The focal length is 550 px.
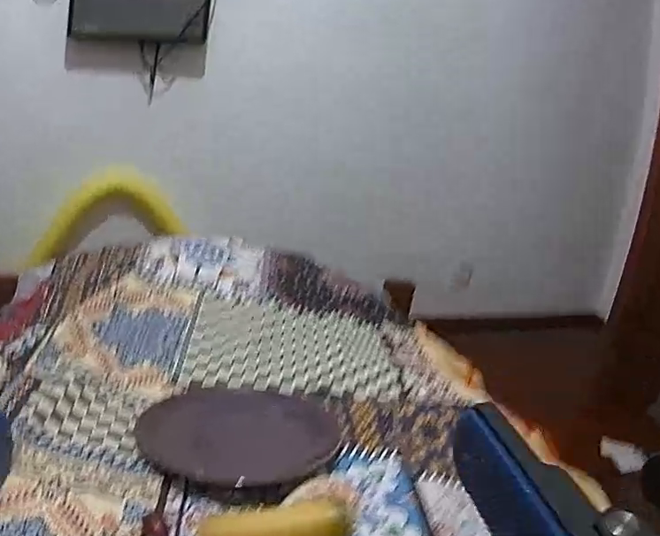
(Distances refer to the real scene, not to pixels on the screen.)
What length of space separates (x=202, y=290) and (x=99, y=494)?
41.2cm

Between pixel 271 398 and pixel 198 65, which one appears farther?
pixel 198 65

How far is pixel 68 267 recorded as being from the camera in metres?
0.850

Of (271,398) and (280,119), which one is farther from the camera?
(280,119)

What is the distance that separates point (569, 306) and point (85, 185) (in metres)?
2.073

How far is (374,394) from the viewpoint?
2.063 ft

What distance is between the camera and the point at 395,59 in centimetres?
165.7

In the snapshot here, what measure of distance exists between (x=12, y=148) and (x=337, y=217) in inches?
41.73

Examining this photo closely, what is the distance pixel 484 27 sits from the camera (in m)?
1.706

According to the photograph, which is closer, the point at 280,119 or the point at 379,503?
the point at 379,503

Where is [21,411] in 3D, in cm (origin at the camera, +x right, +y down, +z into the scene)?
(-28.2, 13.8, 43.5)

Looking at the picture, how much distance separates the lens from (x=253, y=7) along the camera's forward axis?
1463 millimetres

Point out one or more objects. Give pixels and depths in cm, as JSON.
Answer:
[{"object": "empty plate", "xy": [238, 440], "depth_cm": 49.5}]

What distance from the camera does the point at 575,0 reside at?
69.82 inches

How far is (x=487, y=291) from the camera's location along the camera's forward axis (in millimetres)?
2141

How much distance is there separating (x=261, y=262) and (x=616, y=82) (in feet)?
6.158

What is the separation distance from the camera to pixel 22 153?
1.401m

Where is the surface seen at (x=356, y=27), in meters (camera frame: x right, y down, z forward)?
(0.104, -0.741, 1.580)
